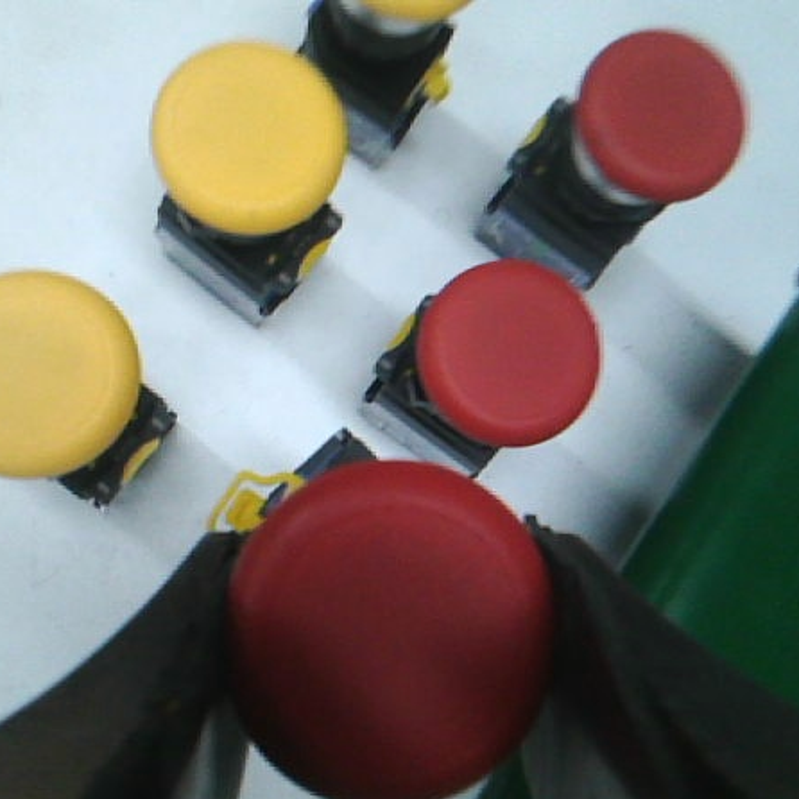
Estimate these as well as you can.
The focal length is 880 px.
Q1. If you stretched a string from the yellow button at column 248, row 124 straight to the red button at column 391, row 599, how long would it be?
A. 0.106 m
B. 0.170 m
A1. A.

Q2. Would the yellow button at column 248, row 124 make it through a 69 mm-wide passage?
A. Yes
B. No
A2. A.

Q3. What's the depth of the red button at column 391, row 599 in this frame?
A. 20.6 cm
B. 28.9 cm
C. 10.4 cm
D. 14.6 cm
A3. C.

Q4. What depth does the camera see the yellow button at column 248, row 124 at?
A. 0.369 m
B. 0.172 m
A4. B.

